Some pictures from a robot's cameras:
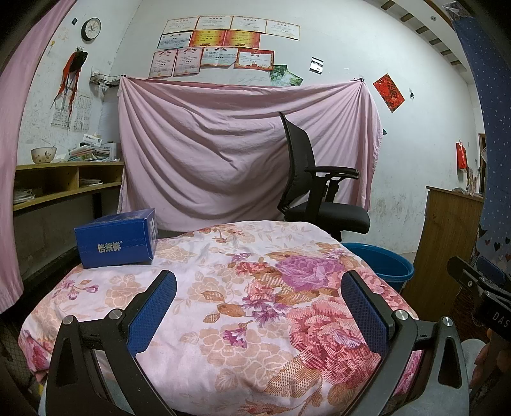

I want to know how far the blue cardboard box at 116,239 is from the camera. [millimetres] 257 mm
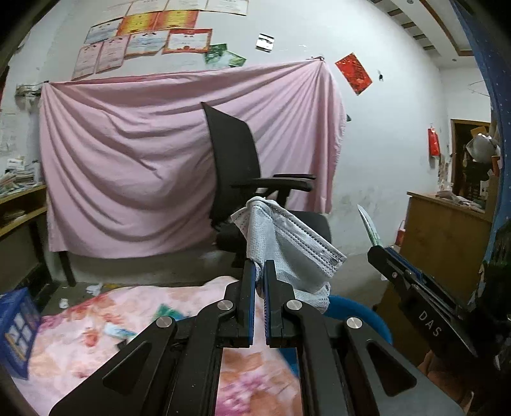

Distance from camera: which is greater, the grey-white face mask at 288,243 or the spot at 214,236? The spot at 214,236
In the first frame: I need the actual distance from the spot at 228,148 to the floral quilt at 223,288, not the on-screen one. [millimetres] 1061 mm
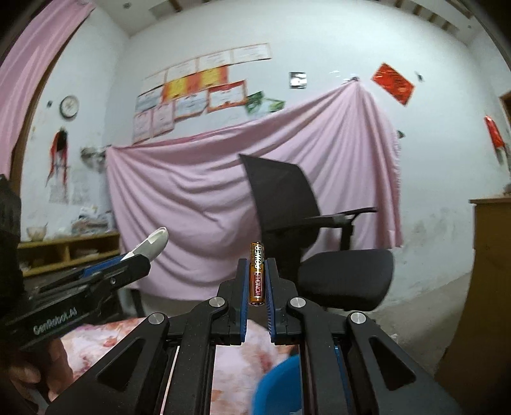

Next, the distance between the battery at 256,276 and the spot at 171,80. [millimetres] 1671 mm
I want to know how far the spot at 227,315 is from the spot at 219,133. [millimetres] 1112 mm
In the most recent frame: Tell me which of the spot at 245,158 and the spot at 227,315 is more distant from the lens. The spot at 245,158
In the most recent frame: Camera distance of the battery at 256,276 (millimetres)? 111 mm
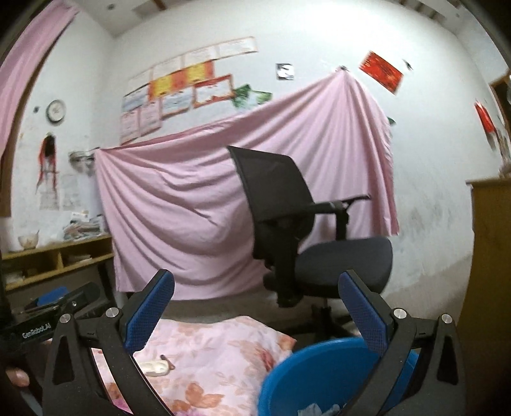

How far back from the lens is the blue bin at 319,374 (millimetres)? 265 mm
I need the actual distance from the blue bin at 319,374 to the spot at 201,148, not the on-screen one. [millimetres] 1116 mm
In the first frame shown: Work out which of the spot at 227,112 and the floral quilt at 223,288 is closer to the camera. The floral quilt at 223,288
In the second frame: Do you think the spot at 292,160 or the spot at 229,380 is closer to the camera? The spot at 229,380
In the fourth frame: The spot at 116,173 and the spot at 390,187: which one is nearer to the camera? The spot at 390,187
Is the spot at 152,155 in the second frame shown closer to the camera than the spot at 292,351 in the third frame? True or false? False
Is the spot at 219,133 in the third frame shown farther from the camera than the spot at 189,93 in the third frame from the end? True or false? True
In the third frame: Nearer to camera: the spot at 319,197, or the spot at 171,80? The spot at 319,197
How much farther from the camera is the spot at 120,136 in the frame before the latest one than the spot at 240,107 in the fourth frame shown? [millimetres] 193 mm
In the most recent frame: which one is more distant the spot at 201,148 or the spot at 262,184 The spot at 201,148
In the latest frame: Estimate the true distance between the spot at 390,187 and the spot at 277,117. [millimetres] 728 mm
